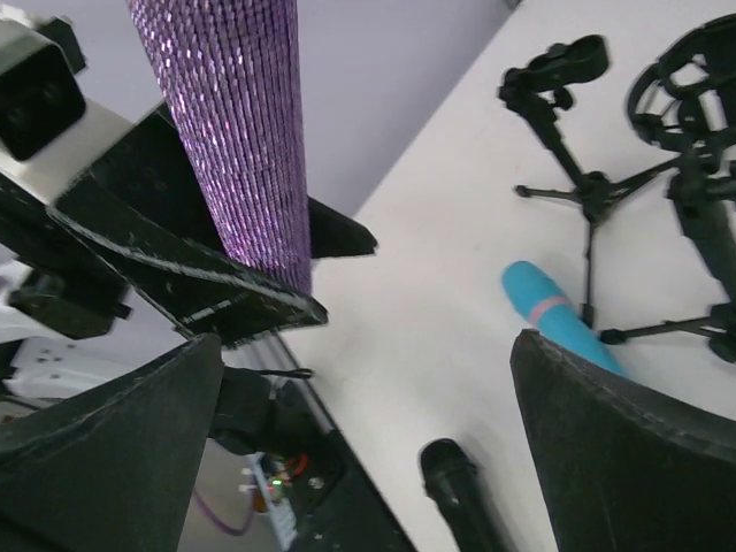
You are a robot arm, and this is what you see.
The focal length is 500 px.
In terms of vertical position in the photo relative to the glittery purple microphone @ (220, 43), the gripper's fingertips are further down.
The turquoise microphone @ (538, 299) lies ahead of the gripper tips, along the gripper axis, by 191 millimeters.
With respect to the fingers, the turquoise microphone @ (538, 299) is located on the right.
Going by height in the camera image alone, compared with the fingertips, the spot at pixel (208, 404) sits lower.
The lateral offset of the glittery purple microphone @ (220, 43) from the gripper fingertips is 35 millimeters to the left.
